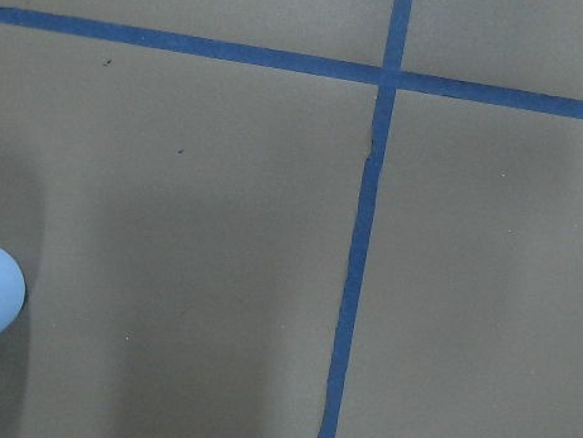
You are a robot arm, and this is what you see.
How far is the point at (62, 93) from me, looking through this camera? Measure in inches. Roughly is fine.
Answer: About 14in from the camera.
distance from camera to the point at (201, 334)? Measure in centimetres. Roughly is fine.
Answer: Its depth is about 34cm.
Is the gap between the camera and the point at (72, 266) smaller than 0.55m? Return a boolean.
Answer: True
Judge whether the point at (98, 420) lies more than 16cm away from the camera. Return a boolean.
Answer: True
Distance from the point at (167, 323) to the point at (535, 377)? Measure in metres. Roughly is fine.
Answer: Best guess: 0.21m.
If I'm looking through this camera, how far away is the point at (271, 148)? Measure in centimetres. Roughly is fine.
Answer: Maybe 34cm.
